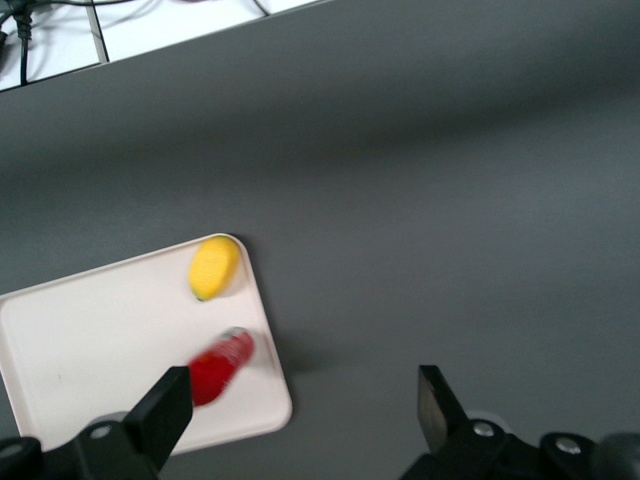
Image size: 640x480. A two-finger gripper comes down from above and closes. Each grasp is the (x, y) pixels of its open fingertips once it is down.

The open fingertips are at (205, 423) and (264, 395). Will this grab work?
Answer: No

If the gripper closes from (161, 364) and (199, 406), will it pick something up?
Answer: No

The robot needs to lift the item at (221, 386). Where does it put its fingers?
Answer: [[192, 372], [242, 378]]

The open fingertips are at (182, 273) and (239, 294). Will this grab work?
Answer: Yes

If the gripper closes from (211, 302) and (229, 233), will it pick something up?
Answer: Yes

